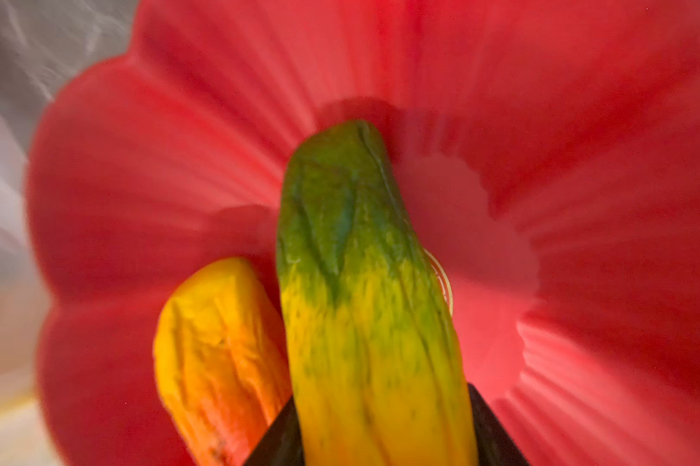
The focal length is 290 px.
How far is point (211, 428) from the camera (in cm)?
10.2
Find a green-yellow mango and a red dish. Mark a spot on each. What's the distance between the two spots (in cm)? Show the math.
Green-yellow mango: pixel (367, 296), depth ≈ 6.9 cm
Red dish: pixel (614, 162), depth ≈ 9.4 cm
Difference in the image plane ≈ 8.6 cm
Depth difference = 9.4 - 6.9 = 2.5 cm
Distance = √(difference in the image plane² + depth difference²) = √(8.6² + 2.5²) = 9.0 cm
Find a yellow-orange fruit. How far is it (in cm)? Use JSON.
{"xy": [219, 354], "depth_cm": 10.7}
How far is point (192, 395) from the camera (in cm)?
10.2
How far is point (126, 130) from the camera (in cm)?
10.2
